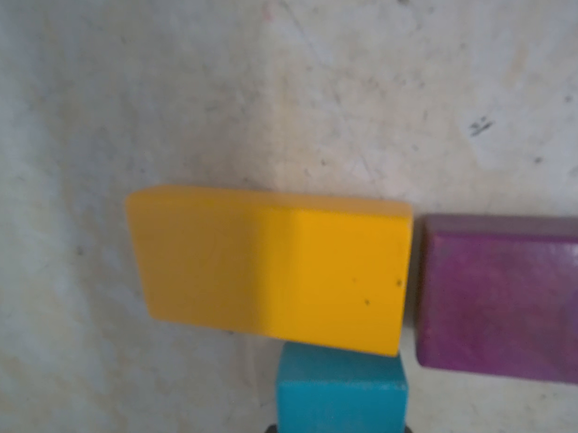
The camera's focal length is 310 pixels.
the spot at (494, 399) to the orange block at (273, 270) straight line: 65 millimeters
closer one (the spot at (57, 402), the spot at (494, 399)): the spot at (494, 399)
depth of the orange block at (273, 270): 61 millimeters
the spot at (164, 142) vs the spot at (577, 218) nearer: the spot at (577, 218)
